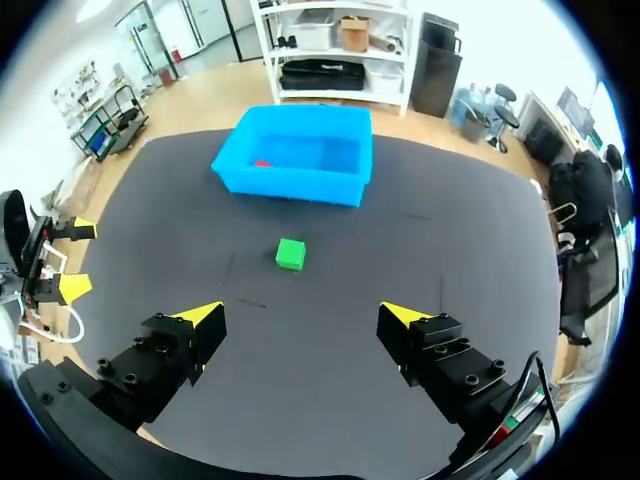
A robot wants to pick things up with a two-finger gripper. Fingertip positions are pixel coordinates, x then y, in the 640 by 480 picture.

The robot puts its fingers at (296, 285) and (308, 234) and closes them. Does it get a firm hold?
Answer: Yes

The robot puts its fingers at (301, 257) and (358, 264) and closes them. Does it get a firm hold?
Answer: No

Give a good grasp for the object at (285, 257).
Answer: [[273, 254], [312, 260]]

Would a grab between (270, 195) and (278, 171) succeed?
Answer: Yes

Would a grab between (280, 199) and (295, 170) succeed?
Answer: Yes

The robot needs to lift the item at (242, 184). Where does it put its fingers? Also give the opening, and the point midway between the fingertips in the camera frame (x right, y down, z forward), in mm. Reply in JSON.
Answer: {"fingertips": [[353, 148], [378, 151]], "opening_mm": 40, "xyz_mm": [90, -131, 307]}

